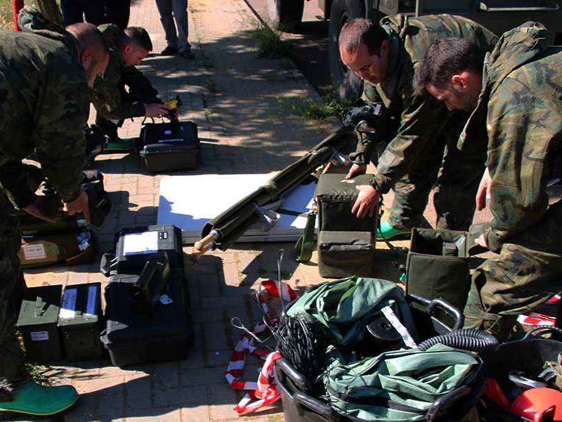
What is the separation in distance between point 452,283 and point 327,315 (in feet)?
3.29

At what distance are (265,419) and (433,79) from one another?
187cm

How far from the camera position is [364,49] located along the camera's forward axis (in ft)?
10.2

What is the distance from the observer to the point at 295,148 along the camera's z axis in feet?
18.0

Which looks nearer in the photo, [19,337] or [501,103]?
[501,103]

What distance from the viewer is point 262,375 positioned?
8.58 feet

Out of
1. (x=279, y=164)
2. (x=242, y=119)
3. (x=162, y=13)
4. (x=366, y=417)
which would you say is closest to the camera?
(x=366, y=417)

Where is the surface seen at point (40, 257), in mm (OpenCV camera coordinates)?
(-1713, 328, 3470)

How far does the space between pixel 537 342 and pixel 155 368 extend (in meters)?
1.92

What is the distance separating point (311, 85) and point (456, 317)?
5.69m

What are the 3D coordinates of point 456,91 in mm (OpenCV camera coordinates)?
(856, -582, 2520)

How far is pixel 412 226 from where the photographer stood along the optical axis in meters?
3.93

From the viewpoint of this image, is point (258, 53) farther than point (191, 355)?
Yes

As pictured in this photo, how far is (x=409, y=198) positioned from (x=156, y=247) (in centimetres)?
188

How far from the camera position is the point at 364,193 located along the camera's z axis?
3.34 metres

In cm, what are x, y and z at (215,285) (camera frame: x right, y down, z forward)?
(-46, 52, 350)

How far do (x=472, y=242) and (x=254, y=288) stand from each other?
142cm

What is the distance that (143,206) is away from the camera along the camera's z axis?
4.39m

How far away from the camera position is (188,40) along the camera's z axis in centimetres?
949

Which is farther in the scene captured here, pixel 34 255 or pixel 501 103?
pixel 34 255

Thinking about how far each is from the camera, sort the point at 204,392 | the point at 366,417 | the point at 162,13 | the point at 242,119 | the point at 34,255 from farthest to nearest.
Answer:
the point at 162,13
the point at 242,119
the point at 34,255
the point at 204,392
the point at 366,417

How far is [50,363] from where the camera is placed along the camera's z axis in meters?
2.78

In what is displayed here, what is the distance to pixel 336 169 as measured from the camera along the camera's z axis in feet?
14.5
